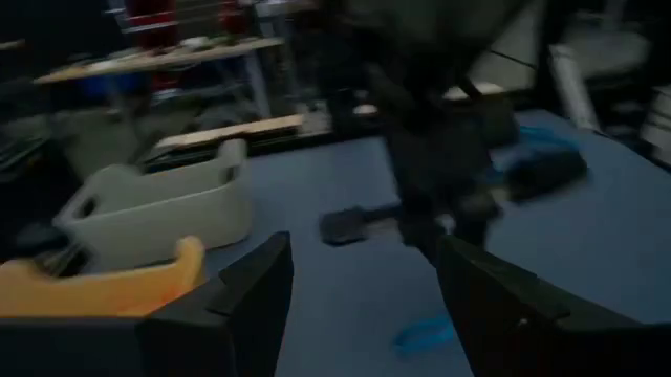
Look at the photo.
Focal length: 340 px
How far away from the fingertips is the grey bin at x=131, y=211? -> Around 330 millimetres to the grey bin.
